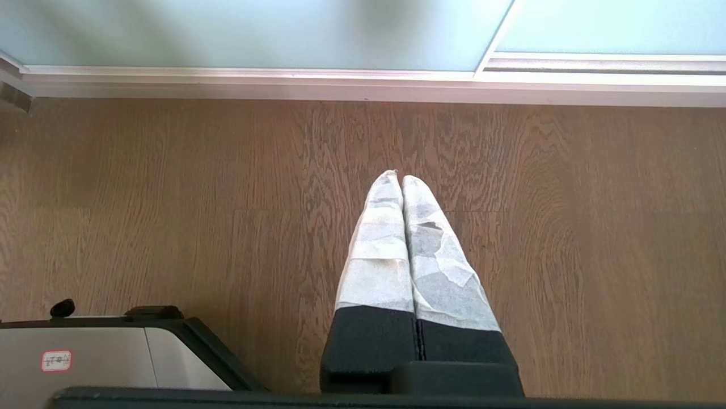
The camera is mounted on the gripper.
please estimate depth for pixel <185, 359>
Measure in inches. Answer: 15.6 inches
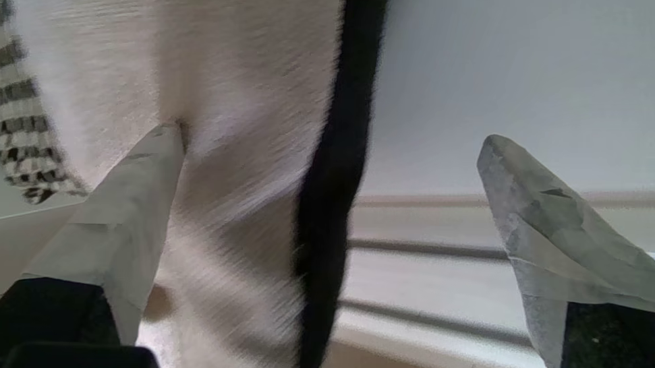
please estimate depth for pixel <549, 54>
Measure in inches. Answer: 6.9 inches
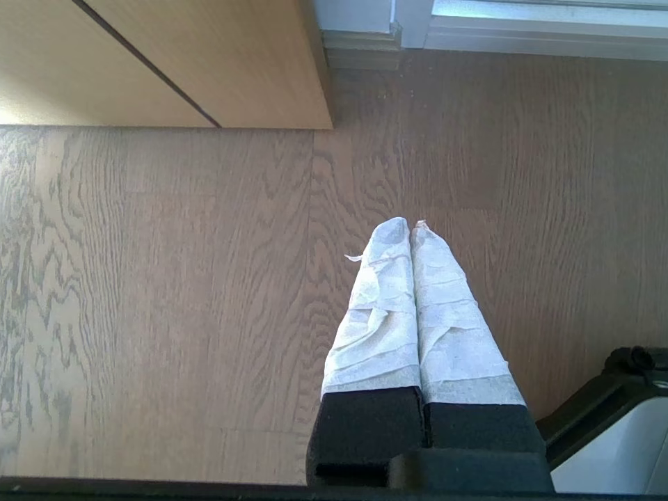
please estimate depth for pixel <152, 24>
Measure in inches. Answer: 14.4 inches
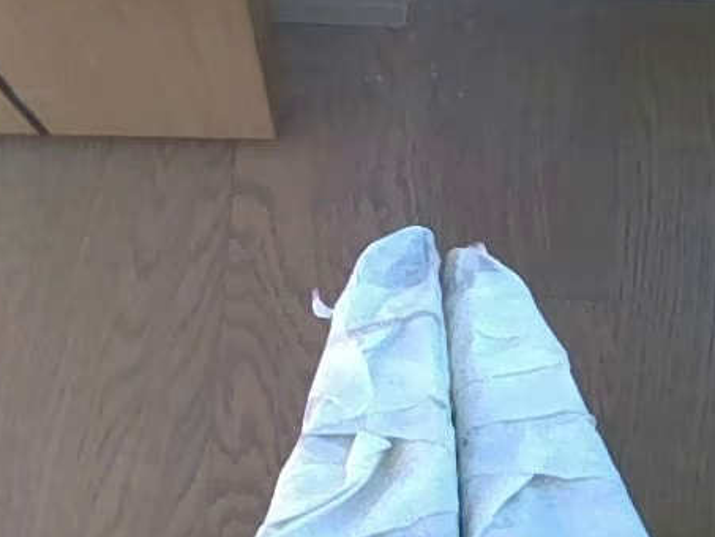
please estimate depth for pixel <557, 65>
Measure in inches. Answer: 29.2 inches
